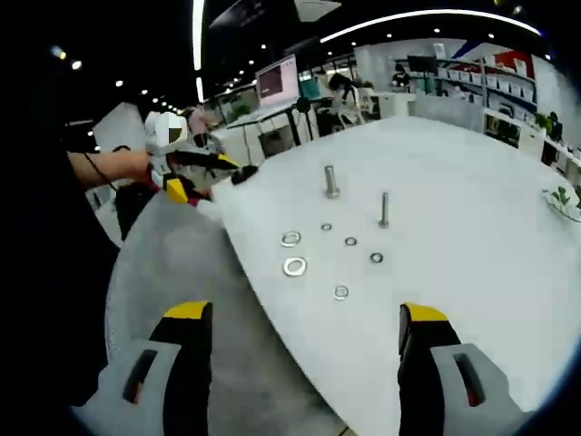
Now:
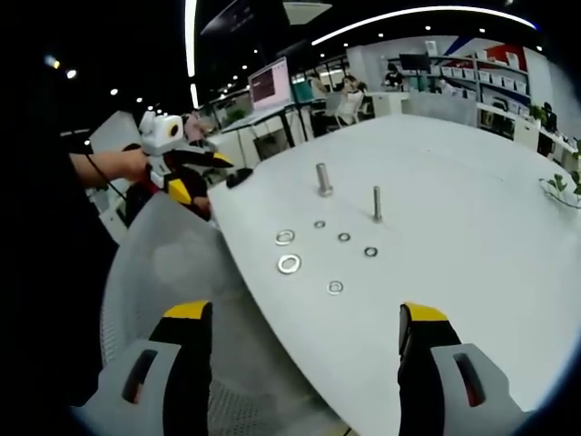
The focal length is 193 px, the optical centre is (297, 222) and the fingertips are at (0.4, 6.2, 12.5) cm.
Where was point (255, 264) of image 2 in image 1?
[260, 266]
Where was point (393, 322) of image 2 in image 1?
[394, 326]
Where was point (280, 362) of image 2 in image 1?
[281, 362]
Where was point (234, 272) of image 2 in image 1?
[239, 272]
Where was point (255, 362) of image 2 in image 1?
[256, 361]
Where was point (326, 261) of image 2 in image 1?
[332, 265]
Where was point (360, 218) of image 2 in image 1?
[367, 222]
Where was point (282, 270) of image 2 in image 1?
[287, 272]
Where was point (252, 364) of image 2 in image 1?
[254, 363]
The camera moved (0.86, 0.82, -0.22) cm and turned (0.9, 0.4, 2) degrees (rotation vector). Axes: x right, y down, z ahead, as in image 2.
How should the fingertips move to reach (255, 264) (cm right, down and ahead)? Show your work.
Match in image 1: (260, 266)
Lens distortion: small
With the camera's turn undone = (260, 266) rotated by (-0.9, -0.4, -2) degrees = (260, 271)
Parallax in y = 271 - 264 = 7 px, too small to triangulate
Depth by eye ~ 29.0 cm
Right of the camera ~ -6.5 cm
Down from the camera ~ 6.6 cm
Offset = (right, down, depth) - fingertips = (-6.5, 6.6, 29.0) - (0.4, 6.2, 12.5) = (-6.9, 0.4, 16.5) cm
Between the fingers? no
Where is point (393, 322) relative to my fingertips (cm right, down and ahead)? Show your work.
Match in image 1: (394, 326)
Lens distortion: too large to triangulate
Depth by eye ~ 16.4 cm
Right of the camera ~ 10.1 cm
Down from the camera ~ 10.5 cm
Offset = (right, down, depth) - fingertips = (10.1, 10.5, 16.4) - (0.4, 6.2, 12.5) = (9.7, 4.3, 3.9) cm
Between the fingers? no
